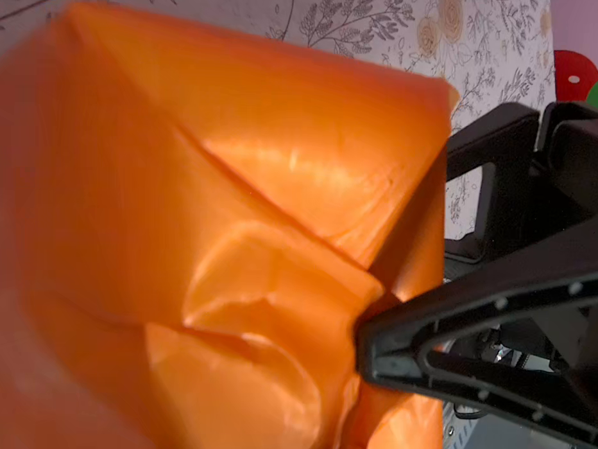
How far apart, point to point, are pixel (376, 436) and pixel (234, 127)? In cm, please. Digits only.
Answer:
7.0
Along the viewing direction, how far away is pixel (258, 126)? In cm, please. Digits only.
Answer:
7.1
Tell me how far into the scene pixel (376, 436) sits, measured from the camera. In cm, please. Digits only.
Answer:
9.6
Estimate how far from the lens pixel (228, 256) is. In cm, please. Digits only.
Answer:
7.2
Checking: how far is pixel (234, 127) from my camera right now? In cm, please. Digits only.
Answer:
7.0
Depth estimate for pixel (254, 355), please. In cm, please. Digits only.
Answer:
7.7
